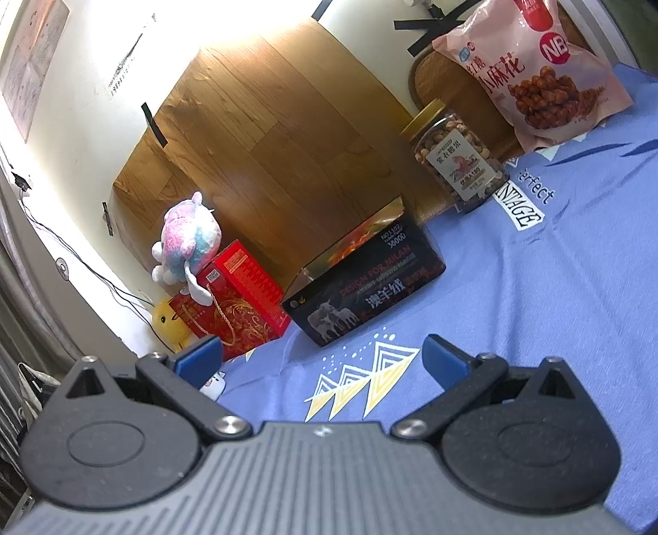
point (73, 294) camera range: 27.7 in
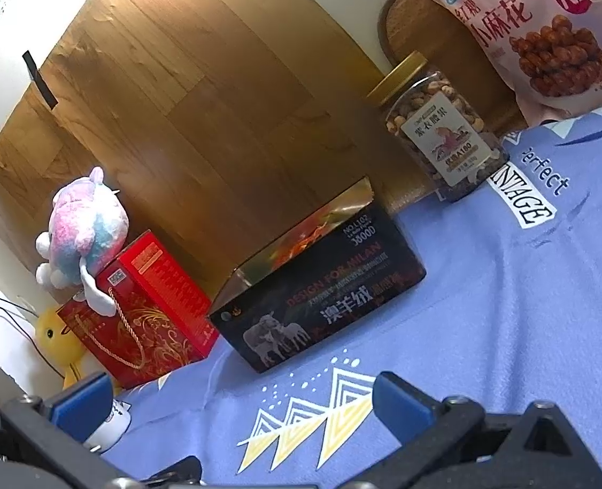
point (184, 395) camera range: 18.2 in
